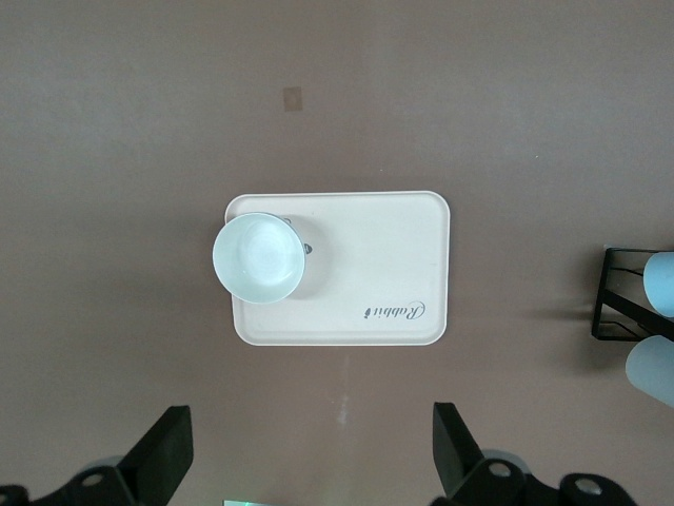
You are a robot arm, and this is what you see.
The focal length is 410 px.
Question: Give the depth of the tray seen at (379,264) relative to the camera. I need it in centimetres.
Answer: Its depth is about 57.3 cm.

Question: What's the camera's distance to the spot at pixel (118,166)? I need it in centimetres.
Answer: 56.5 cm from the camera.

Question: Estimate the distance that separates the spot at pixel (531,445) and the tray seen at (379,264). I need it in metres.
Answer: ~0.372 m

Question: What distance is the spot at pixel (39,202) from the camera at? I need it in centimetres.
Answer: Approximately 58.4 cm.

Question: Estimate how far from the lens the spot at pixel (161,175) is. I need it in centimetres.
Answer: Looks like 56.5 cm.

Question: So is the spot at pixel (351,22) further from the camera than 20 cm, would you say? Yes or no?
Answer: Yes

